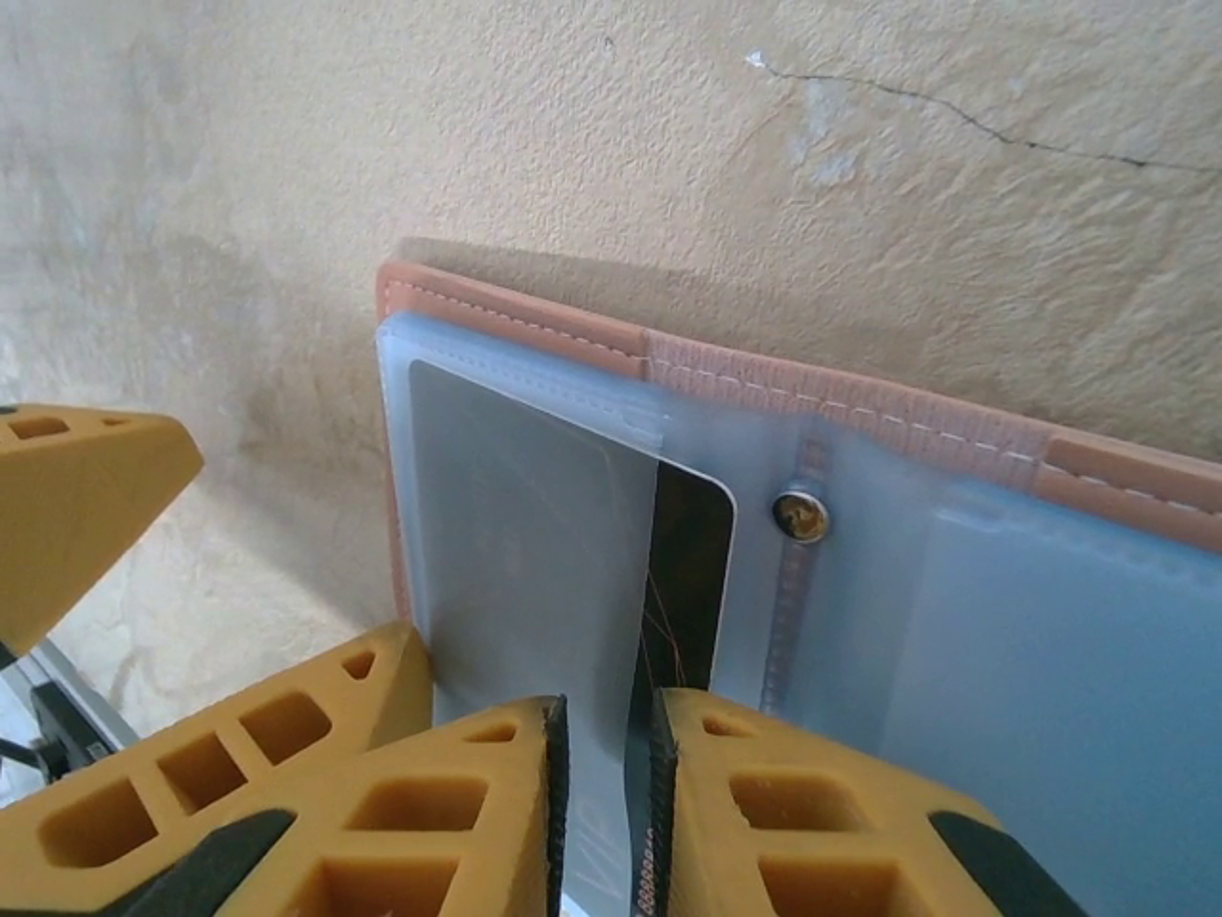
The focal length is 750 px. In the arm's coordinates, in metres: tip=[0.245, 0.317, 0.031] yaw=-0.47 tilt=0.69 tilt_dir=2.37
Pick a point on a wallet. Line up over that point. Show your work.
Wallet: at (965, 591)
Spot straight below the gripper: (659, 689)
Gap right in the picture ≈ 0.035 m
Gap up in the picture ≈ 0.026 m
Picture right, in the arm's axes = (cos(yaw), sin(yaw)) = (cos(-0.47), sin(-0.47)) = (0.892, -0.453)
Picture up, in the arm's axes = (-sin(yaw), cos(yaw)) = (0.453, 0.892)
Move = gap right × picture right + gap up × picture up = 0.035 × (0.892, -0.453) + 0.026 × (0.453, 0.892) = (0.043, 0.007) m
New position = tip + move = (0.245, 0.317) + (0.043, 0.007) = (0.288, 0.324) m
Distance to move = √(0.043² + 0.007²) = 0.044 m
Lined up already (within 0.02 m)? 0.044 ≥ 0.02, so no
